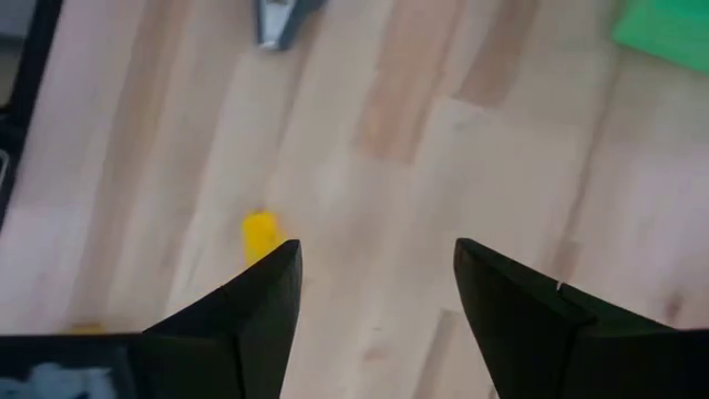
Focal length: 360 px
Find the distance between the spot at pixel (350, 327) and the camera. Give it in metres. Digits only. 0.234
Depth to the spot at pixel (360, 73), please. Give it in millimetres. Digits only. 233
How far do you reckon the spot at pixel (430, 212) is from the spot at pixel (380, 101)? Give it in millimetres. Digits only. 77
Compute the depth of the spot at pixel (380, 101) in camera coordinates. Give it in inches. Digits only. 9.1
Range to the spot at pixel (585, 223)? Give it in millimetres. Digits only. 217
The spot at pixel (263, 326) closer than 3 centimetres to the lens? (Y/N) N
